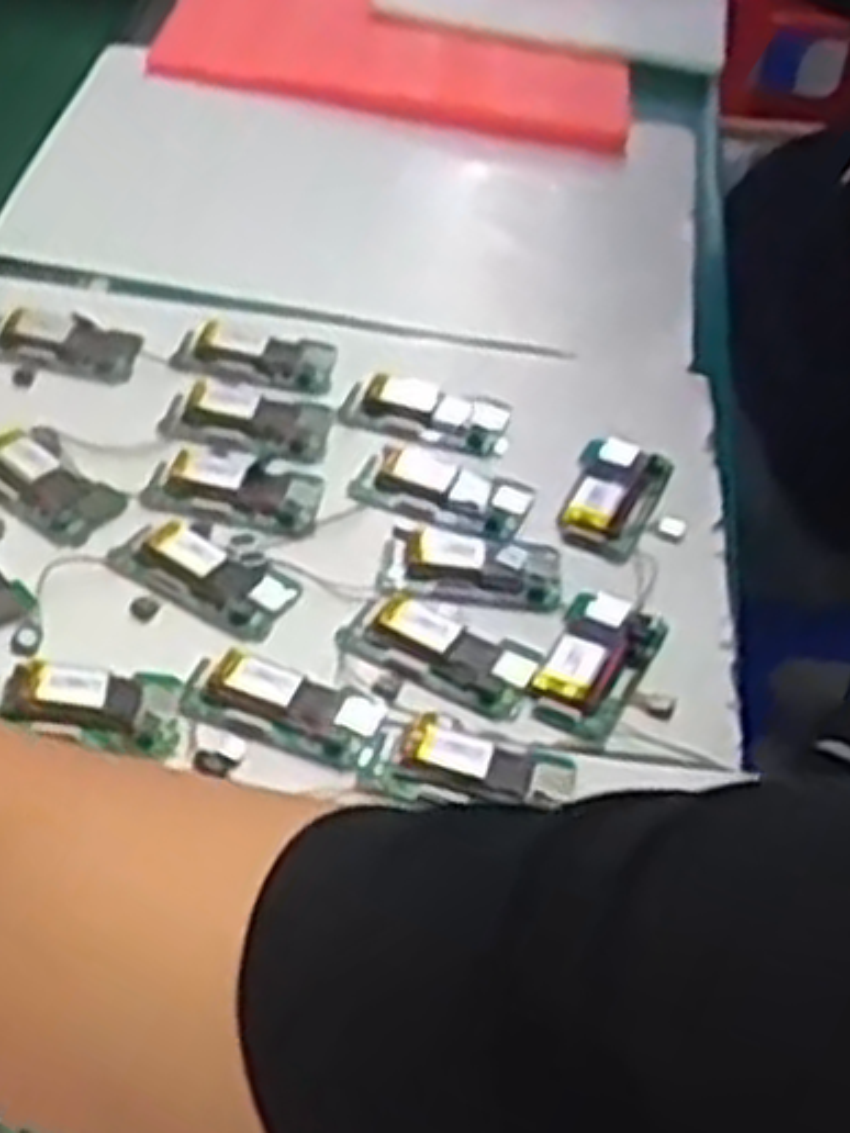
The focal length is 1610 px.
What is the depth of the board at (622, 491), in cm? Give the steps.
Edge pixels: (635, 443), (594, 552)
Physical size ≈ 5.0 cm
Apparent size = √((635 − 594)² + (552 − 443)²) = 116 px
Depth = focal length × physical size ÷ apparent size = 1610 × 5.0 ÷ 116 = 69.4 cm
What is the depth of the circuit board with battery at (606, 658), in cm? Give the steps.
Edge pixels: (631, 602), (562, 731)
Physical size ≈ 5.6 cm
Apparent size = √((631 − 562)² + (731 − 602)²) = 146 px
Depth = focal length × physical size ÷ apparent size = 1610 × 5.6 ÷ 146 = 61.8 cm
